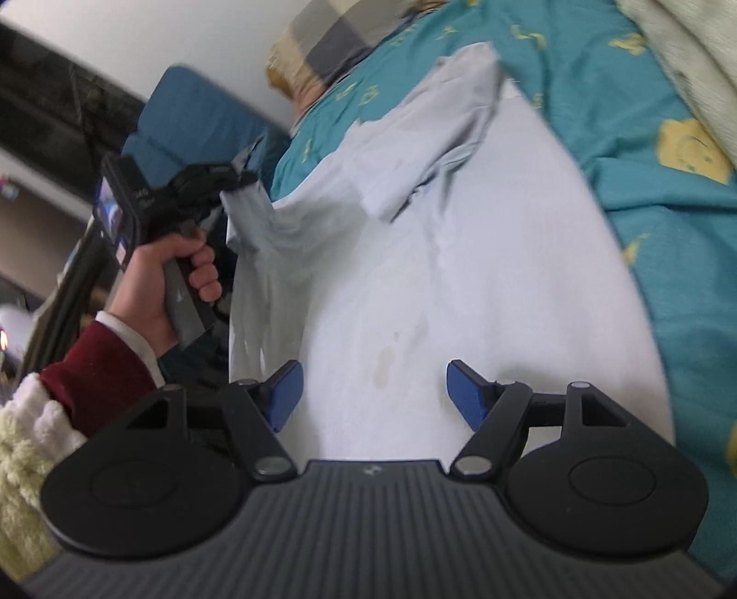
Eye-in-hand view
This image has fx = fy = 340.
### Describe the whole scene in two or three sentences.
A large piece of white fabric is spread over teal bedding with a yellow pattern. On the left, a hand coming out of a dark red sleeve grips a black handheld device at the edge of the white fabric. The black gripper with blue-tipped fingers is at the bottom, and the background on the left is blurry.

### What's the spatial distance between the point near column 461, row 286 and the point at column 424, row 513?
20.8 centimeters.

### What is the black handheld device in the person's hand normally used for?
Gripping and picking up things

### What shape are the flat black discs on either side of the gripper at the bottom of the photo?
Round

